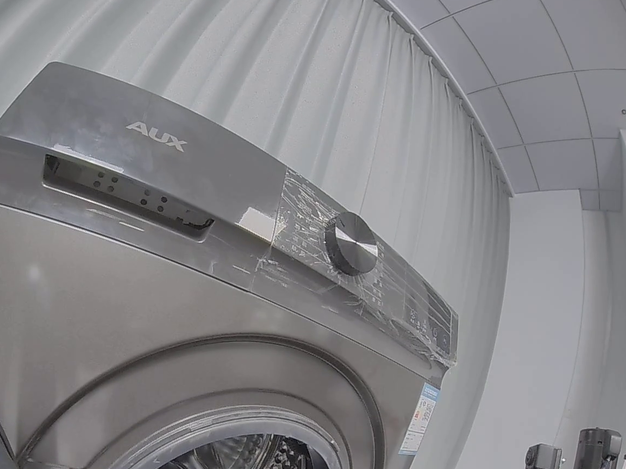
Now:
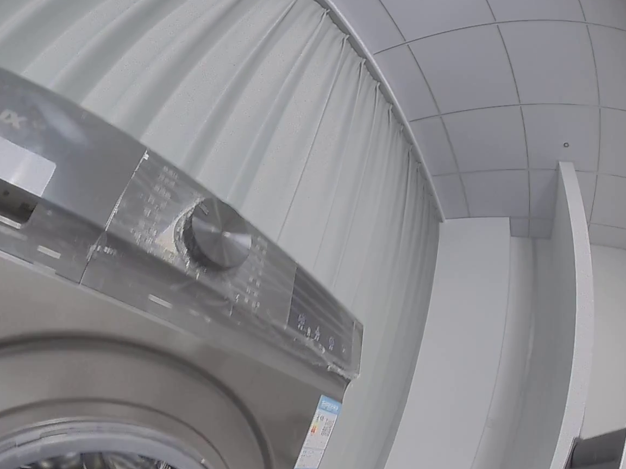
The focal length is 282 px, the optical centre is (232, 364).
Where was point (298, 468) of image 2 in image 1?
[403, 450]
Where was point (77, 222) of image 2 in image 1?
[249, 239]
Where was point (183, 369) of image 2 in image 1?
[322, 362]
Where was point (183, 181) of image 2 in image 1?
[319, 196]
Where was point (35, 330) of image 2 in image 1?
[214, 332]
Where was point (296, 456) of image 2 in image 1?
[402, 439]
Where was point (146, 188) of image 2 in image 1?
[293, 204]
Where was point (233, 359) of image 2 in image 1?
[362, 351]
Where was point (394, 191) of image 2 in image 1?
[462, 168]
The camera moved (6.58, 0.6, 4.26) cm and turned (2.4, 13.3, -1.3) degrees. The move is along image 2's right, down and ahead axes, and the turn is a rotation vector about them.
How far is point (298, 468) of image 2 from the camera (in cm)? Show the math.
Match in image 1: (403, 450)
Lens distortion: too large to triangulate
Estimated depth: about 36.4 cm
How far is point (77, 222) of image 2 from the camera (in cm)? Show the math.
Match in image 1: (249, 239)
Lens distortion: too large to triangulate
Estimated depth: about 15.5 cm
